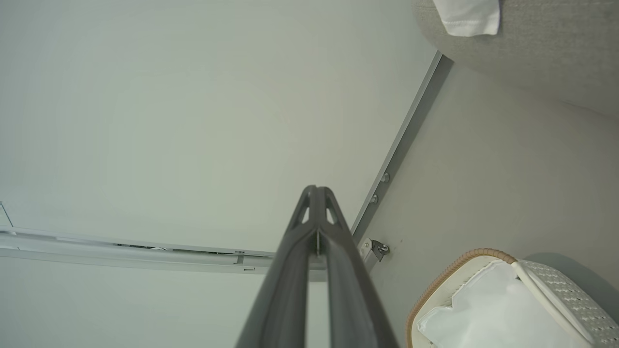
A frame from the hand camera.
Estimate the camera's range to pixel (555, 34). 17 cm.
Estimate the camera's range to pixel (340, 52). 61 cm.
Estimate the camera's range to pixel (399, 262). 76 cm.
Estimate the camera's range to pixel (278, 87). 63 cm.
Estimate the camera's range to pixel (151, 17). 50 cm.
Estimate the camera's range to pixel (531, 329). 36 cm.
